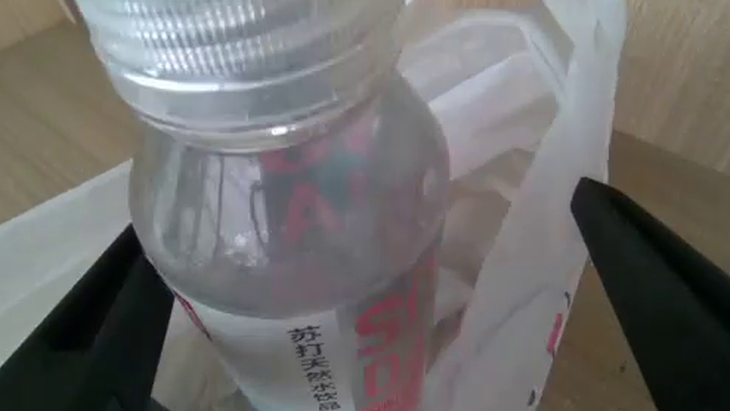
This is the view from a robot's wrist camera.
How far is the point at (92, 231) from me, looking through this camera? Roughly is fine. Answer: Approximately 20 cm
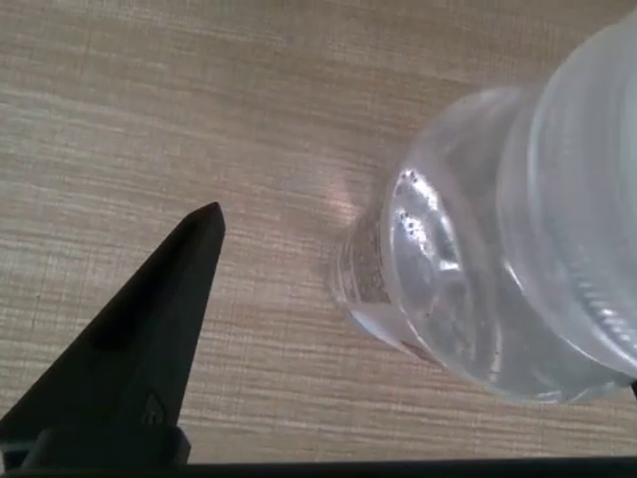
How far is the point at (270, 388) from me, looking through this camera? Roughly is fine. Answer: Approximately 22 cm
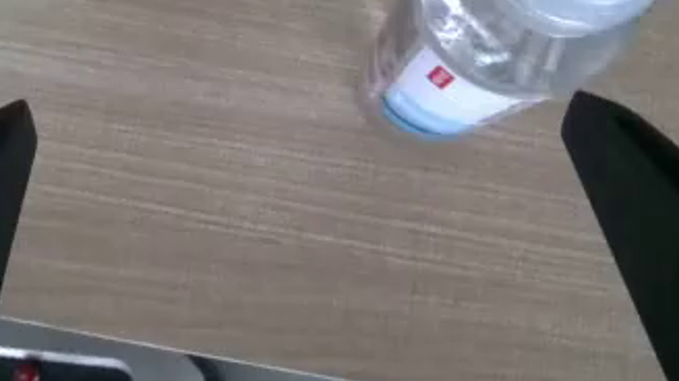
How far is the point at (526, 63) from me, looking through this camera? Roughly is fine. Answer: Approximately 18 cm
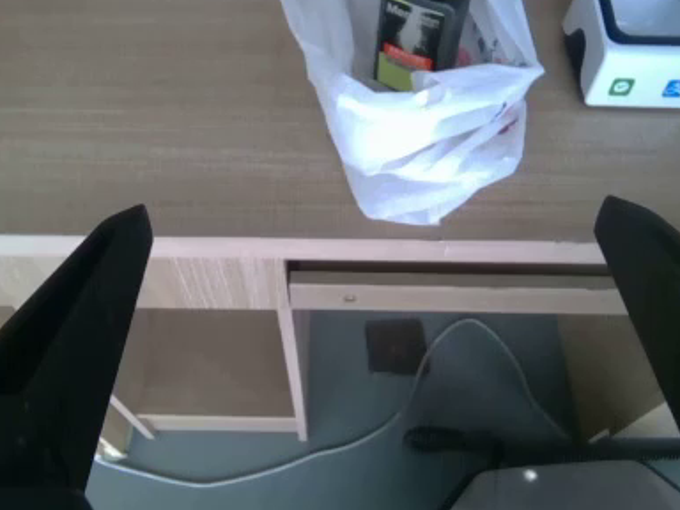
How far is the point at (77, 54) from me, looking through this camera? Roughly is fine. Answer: Approximately 53 cm
